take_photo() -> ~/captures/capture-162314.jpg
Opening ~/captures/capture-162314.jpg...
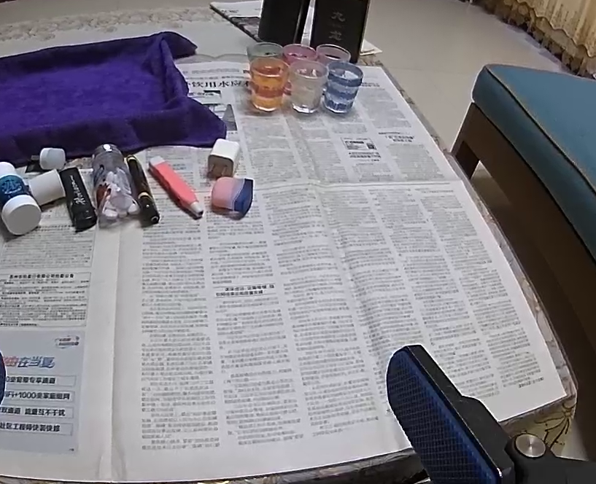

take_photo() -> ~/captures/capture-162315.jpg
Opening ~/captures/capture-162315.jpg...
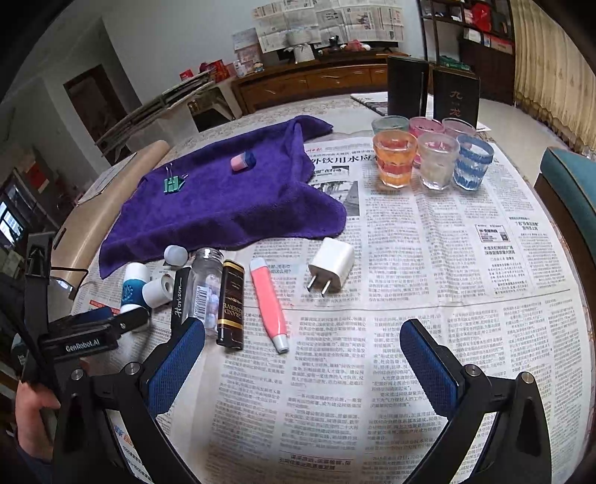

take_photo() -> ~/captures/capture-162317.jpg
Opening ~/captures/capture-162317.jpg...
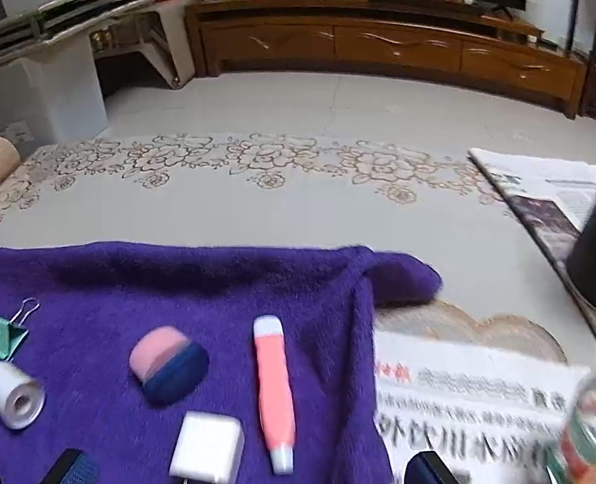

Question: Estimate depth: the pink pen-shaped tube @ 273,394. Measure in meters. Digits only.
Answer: 0.19

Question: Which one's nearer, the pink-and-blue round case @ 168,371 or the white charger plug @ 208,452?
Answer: white charger plug

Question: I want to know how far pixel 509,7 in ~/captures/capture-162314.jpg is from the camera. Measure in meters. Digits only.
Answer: 2.27

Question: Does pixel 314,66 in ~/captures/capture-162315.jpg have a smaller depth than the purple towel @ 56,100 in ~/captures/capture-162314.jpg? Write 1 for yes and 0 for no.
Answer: 0

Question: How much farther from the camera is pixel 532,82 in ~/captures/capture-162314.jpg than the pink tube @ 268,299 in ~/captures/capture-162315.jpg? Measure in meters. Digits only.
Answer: 0.74

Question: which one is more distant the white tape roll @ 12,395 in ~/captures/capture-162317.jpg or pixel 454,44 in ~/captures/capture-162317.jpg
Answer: pixel 454,44 in ~/captures/capture-162317.jpg

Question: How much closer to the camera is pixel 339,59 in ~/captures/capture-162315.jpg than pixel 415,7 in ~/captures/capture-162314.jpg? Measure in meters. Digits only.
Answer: 0.87

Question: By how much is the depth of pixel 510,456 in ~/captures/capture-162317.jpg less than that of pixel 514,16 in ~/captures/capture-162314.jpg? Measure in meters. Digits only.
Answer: 2.10

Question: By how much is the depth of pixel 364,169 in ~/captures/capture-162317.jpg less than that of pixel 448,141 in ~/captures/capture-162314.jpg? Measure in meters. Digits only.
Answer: 0.98

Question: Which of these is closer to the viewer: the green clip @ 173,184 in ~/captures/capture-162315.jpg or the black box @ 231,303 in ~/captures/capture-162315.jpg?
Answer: black box

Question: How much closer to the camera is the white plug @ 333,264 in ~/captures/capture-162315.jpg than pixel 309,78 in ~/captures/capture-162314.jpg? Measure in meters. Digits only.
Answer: 0.33

